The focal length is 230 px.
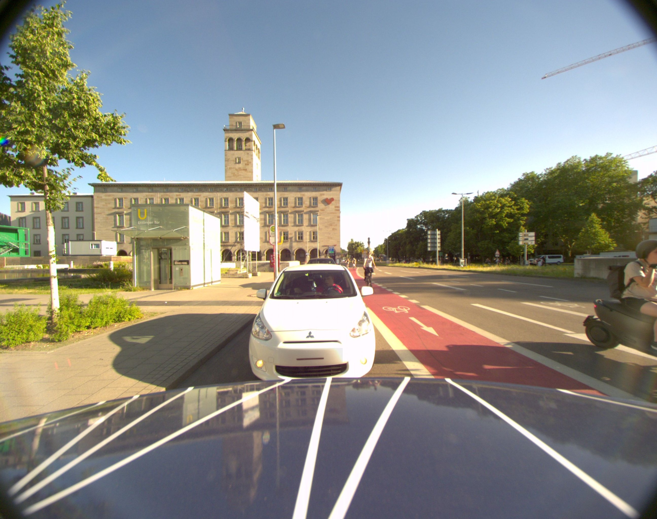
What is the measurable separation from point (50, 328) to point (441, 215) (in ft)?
275

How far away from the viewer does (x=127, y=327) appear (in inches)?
220

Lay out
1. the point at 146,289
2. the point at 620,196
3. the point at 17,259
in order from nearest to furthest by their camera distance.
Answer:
1. the point at 146,289
2. the point at 17,259
3. the point at 620,196

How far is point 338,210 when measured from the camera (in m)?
56.0

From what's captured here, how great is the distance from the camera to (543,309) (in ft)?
22.4

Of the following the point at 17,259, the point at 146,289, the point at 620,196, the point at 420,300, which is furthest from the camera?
the point at 620,196

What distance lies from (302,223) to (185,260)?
45.7 metres

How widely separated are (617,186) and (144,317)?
87644 millimetres

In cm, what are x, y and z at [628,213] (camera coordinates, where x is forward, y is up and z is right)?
(4901, 1028, 6344)

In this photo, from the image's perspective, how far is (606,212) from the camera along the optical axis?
49.6m

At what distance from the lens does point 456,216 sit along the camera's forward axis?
70.5m

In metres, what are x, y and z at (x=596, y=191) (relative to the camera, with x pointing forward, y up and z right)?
(52.74, 16.14, 60.99)

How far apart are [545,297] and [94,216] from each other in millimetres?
85397

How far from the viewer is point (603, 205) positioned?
1980 inches

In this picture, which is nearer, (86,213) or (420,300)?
(420,300)

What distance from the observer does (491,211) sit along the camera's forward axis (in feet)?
173

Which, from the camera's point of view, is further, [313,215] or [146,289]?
[313,215]

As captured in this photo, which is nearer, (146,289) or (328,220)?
(146,289)

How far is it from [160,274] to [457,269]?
24.6m

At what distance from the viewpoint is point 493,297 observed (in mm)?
8991

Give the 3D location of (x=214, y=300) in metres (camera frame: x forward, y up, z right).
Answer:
(9.01, -1.52, -4.51)

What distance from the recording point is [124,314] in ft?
18.5

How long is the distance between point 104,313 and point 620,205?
8363 centimetres
